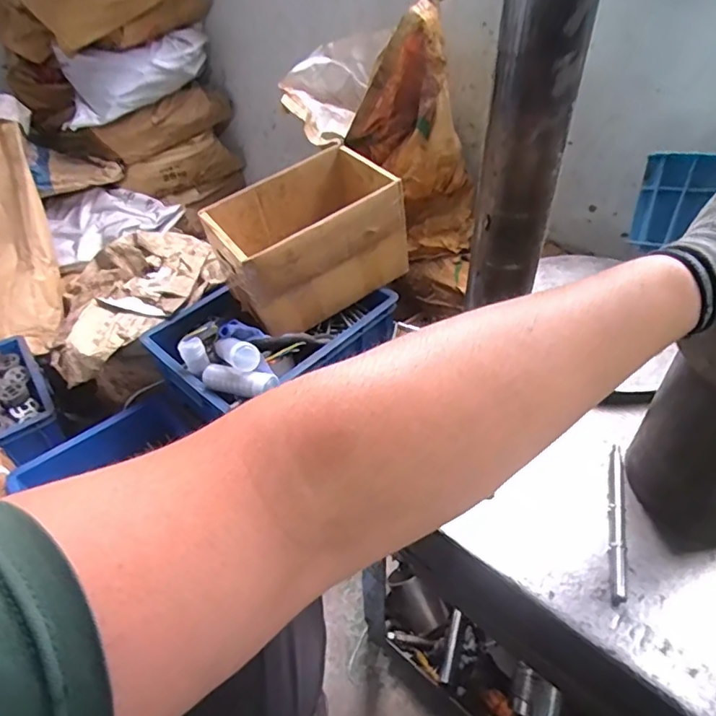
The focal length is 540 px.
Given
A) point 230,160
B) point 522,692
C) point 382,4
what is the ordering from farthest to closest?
point 230,160, point 382,4, point 522,692

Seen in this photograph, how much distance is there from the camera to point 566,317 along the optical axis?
269mm

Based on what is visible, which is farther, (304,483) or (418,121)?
(418,121)

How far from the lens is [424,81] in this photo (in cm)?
96.8

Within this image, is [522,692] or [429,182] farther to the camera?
[429,182]

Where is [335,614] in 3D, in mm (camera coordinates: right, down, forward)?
(-38, 430, 898)

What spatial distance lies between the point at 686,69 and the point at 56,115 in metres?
1.55

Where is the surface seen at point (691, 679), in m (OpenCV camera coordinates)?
(0.256, 0.247, 0.412)

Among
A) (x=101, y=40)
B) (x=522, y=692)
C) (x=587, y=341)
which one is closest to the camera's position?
(x=587, y=341)

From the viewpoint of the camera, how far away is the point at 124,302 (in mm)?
1075

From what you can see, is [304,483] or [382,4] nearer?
[304,483]

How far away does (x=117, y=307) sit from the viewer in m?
1.06

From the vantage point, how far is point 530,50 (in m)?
0.37

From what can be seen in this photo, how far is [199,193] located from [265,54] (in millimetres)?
437

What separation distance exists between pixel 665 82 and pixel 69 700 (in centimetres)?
106.7

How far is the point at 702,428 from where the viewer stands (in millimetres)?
435

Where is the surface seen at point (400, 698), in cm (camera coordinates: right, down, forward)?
(6.4, 50.7, 79.8)

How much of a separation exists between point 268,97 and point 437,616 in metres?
1.42

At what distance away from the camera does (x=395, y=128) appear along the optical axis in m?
1.05

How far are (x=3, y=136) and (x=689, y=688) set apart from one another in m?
1.68

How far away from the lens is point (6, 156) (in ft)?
4.19

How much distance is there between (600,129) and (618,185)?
0.353ft

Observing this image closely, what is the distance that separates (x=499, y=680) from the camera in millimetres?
744
